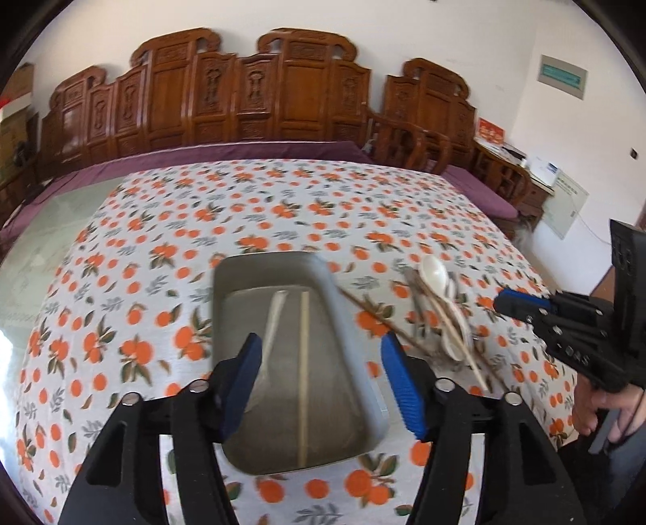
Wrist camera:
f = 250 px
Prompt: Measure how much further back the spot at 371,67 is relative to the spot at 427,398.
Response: 929 millimeters

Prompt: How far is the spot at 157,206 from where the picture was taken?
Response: 395 millimeters

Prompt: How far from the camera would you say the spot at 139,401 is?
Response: 60 millimeters

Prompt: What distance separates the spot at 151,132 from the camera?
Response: 898 millimeters

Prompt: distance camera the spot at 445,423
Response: 59 millimeters

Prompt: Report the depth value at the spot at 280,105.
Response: 1019 millimeters

